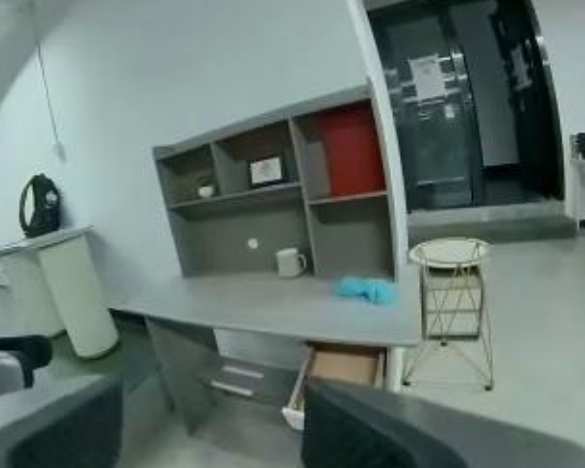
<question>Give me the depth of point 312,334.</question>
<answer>0.716 metres</answer>
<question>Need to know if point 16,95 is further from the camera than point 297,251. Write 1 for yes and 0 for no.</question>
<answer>1</answer>
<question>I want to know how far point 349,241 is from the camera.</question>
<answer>1.083 metres</answer>
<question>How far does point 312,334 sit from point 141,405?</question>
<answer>1.058 metres</answer>
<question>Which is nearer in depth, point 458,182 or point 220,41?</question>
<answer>point 220,41</answer>
